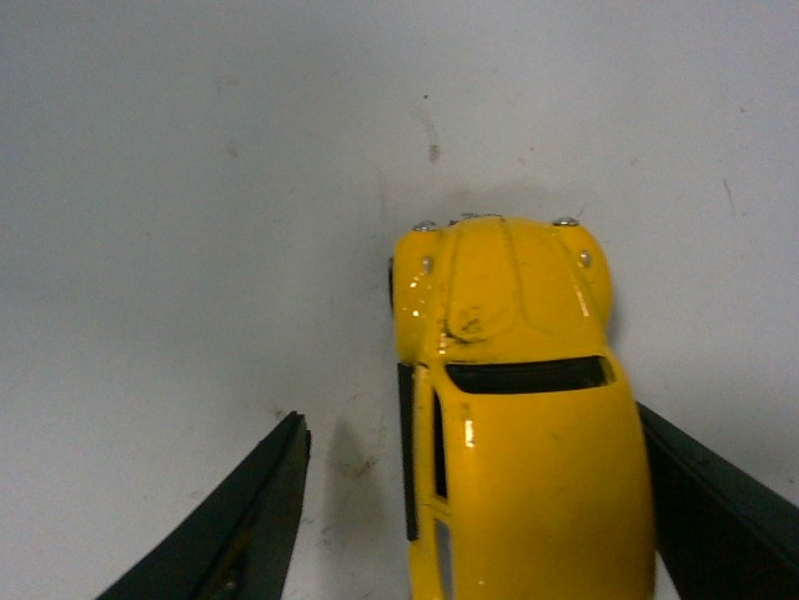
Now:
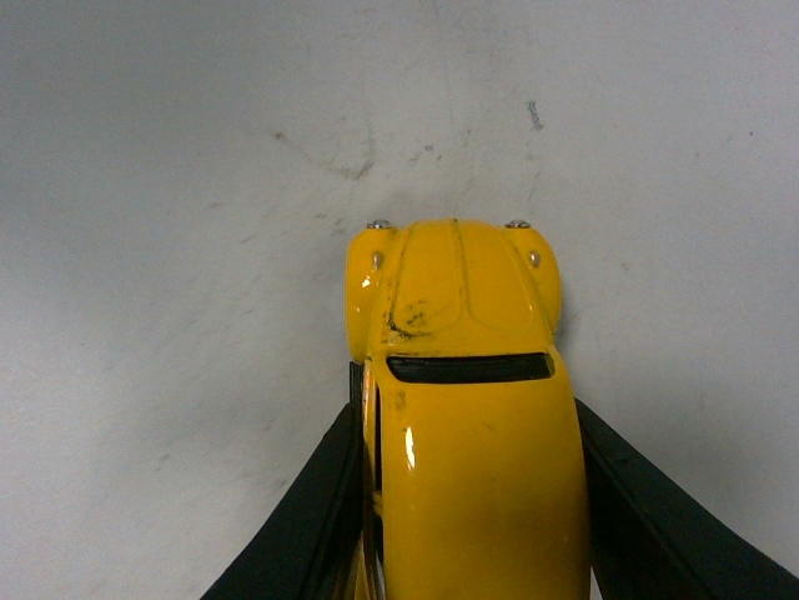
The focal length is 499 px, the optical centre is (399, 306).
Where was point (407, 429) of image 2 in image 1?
moved
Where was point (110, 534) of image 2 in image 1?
out of view
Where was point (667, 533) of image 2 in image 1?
on the gripper
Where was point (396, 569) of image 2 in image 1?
moved
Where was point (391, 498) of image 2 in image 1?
moved
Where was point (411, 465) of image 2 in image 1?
moved
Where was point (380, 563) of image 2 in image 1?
on the gripper
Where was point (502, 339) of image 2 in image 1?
moved
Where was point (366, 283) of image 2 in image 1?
moved
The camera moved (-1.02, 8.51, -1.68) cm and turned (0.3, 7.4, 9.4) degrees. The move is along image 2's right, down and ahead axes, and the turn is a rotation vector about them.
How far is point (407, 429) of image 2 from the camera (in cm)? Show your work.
Match in image 1: it moved, so can't triangulate
Depth ≈ 7.8 cm
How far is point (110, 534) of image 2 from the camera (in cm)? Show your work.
Match in image 1: out of view, so can't triangulate
Depth ≈ 10.0 cm
